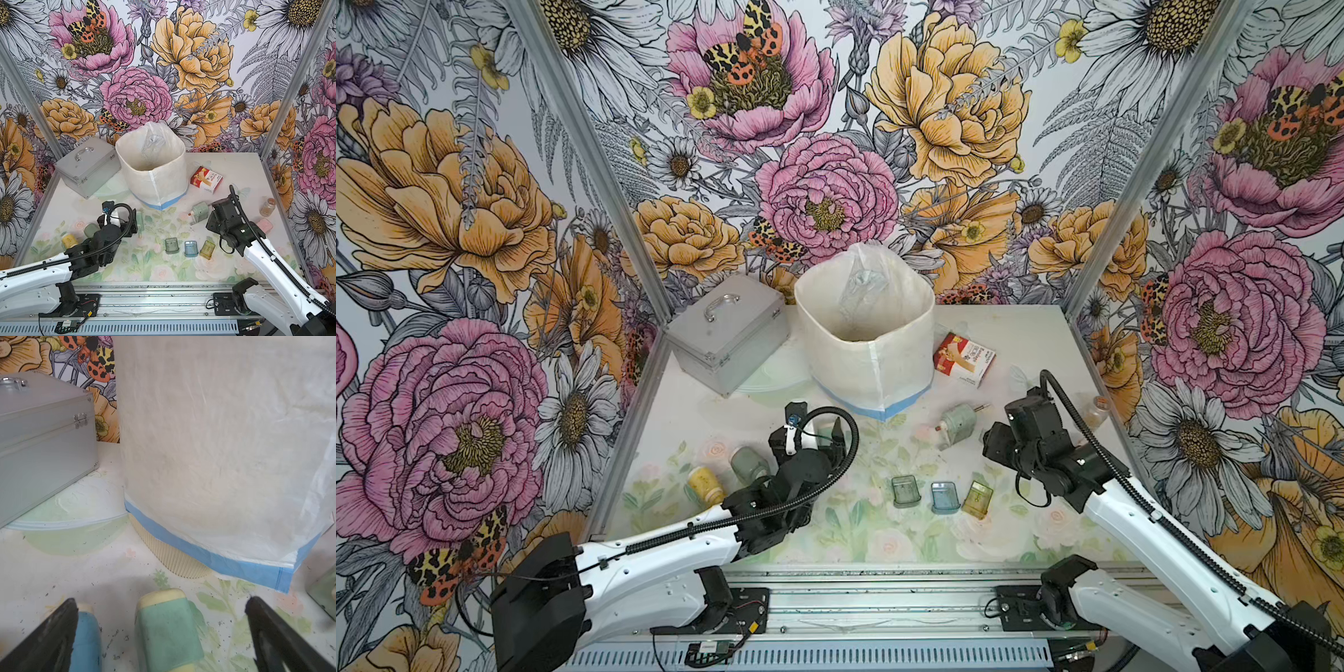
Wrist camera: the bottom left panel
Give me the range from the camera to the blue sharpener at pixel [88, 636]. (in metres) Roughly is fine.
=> About 0.17 metres.
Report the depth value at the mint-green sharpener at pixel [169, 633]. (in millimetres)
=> Looks like 184 millimetres.
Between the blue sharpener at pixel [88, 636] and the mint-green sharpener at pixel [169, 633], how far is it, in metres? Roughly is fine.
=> roughly 0.07 metres
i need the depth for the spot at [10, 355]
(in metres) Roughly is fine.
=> The depth is 0.42 metres.
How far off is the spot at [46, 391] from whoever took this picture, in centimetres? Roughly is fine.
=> Maybe 33 centimetres.
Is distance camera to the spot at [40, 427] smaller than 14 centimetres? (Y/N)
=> N
